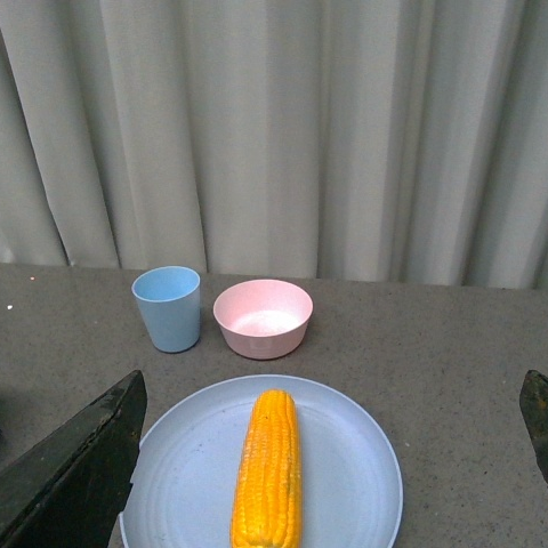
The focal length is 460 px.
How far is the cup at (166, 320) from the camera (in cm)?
56.3
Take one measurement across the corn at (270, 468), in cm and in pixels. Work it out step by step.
True span ≈ 4.8 cm
Opposite edges: (240, 468), (300, 468)
Span in the image = 300 − 240 = 60 px
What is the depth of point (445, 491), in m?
0.387
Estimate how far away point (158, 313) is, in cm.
51.0
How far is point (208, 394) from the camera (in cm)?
44.8
